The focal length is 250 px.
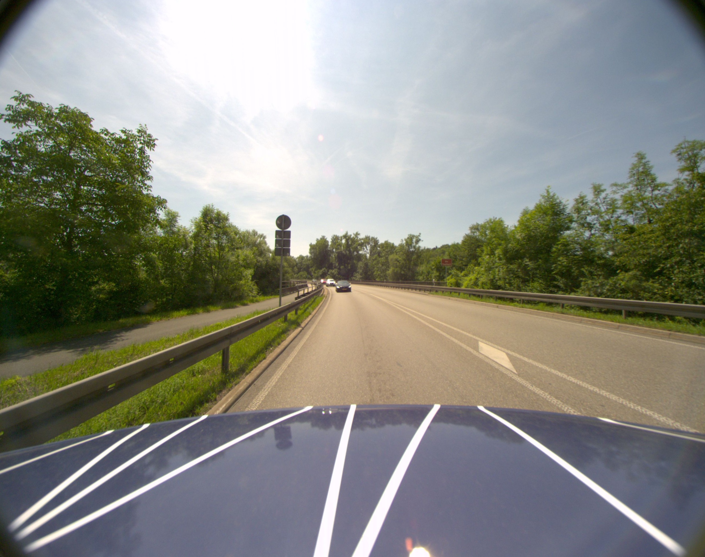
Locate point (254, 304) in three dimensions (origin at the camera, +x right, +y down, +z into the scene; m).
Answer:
(-5.90, 1.35, 14.64)

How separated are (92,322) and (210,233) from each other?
608 centimetres

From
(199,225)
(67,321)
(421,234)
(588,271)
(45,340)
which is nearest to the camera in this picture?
(45,340)

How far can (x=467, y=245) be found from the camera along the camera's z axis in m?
39.4

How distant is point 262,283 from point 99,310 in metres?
39.3

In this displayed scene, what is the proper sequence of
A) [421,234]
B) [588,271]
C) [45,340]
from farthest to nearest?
[421,234] → [588,271] → [45,340]

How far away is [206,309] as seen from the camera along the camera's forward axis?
37.9 feet

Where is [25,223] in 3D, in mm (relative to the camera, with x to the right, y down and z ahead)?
(-7856, -1388, 5915)

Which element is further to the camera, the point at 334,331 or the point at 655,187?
the point at 655,187

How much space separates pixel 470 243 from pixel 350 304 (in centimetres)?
3052

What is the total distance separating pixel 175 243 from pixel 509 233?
1885 cm

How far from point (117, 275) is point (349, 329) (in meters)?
8.31

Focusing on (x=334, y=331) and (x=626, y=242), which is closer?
(x=334, y=331)

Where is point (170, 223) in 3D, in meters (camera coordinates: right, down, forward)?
(-8.92, -2.80, 12.02)

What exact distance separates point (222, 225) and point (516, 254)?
18.1 m

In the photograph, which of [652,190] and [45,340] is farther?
[652,190]

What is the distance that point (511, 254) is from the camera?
16691 millimetres

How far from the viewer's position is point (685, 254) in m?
7.91

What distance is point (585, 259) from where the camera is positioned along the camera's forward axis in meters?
12.3

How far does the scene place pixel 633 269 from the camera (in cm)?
913

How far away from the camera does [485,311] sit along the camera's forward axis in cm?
1166

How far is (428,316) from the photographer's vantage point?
10.5 metres

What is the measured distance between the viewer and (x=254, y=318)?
908cm
